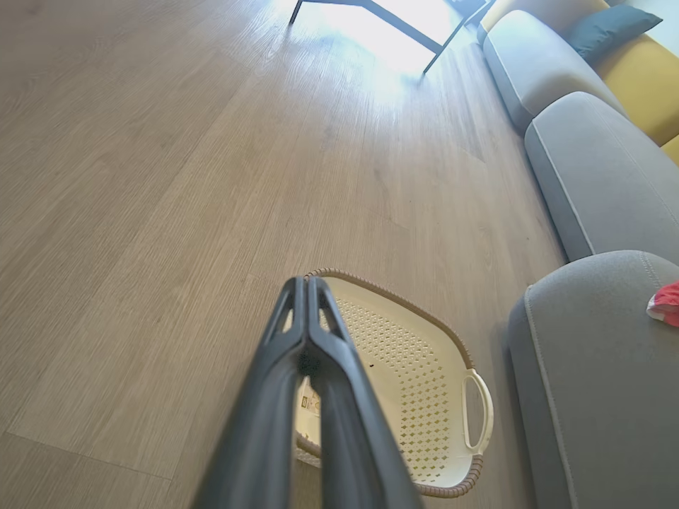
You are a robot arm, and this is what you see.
Estimate the camera's range to the surface at <550, 410>. Measure in cm. Measured from the camera, the surface at <550, 410> is 61.9 cm away.
Could you check which is nearer to the camera, the surface at <675, 471> or the surface at <569, 227>? Of the surface at <569, 227> and the surface at <675, 471>, the one nearer the lens is the surface at <675, 471>.
Do you think the surface at <397, 206> or the surface at <68, 261> is closer to the camera? Of the surface at <397, 206> and the surface at <68, 261>, the camera is closer to the surface at <68, 261>.
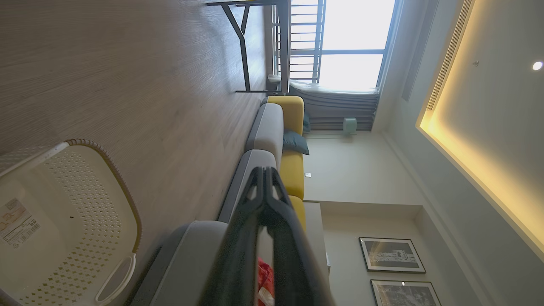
Estimate the camera's range to the surface at <480, 162>. Measure in cm. Measured from the camera, the surface at <480, 162> is 202.2 cm away.
Could you check which is nearer to the camera, the surface at <488, 33> or the surface at <383, 173>? Of the surface at <383, 173> and the surface at <488, 33>, the one nearer the lens is the surface at <488, 33>.
Do you think the surface at <348, 167> or the surface at <459, 134> is closer to the camera? Of the surface at <348, 167> and the surface at <459, 134>, the camera is closer to the surface at <459, 134>.
